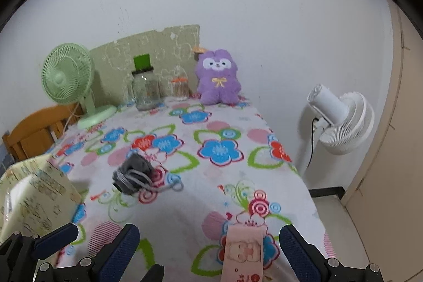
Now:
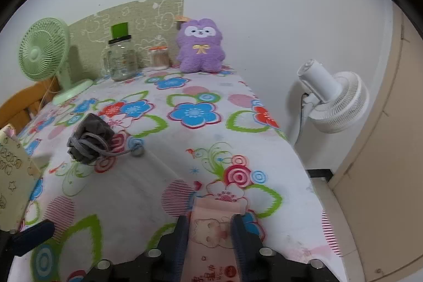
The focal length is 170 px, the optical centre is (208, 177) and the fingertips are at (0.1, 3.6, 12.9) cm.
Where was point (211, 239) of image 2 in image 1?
[241, 256]
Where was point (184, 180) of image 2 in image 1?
[218, 212]
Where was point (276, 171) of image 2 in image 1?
[289, 202]
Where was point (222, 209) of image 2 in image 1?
[248, 234]
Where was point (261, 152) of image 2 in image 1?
[277, 186]
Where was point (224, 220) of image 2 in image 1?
[250, 241]
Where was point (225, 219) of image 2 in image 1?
[251, 240]
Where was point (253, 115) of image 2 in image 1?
[270, 150]
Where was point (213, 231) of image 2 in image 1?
[242, 250]
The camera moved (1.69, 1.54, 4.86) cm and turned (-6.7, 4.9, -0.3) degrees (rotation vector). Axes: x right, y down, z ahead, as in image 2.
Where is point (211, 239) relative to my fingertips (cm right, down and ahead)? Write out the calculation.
Same point in image 1: (241, 256)
Lens distortion: too large to triangulate
Depth by eye ≈ 11.4 cm
Right of the camera ≈ 0.2 cm
Down from the camera ≈ 4.4 cm
From the fingertips = (right, down, depth) − fingertips = (0.2, 4.4, 11.4) − (0.1, 3.6, 12.9) = (0.1, 0.8, -1.5) cm
Would closing now pinch that exact spot? yes
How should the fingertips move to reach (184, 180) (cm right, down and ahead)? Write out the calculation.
Same point in image 1: (218, 212)
Lens distortion: small
With the camera's turn undone = (218, 212) rotated by (6.7, -4.9, 0.3) degrees = (203, 192)
Parallax in x = 203 − 184 = 19 px
Pixels from centre = 203 − 208 = -5 px
Depth = (focal length × move right − pixels from centre × move ahead) / parallax = (170 × 1.69 − (-5) × 4.86) / 19 = (287.3 − (-24.3)) / 19 = 311.6 / 19 = 16.4 cm
Right of the camera = (x − centre x) × depth / focal length = (184 − 208) × 16.4 / 170 = -2.3 cm
Down from the camera = (y − centre y) × depth / focal length = (180 − 177) × 16.4 / 170 = 0.3 cm
From the fingertips = (right, down, depth) − fingertips = (-2.3, 0.3, 16.4) − (0.1, 3.6, 12.9) = (-2.4, -3.3, 3.5) cm
Would closing now pinch that exact spot? no
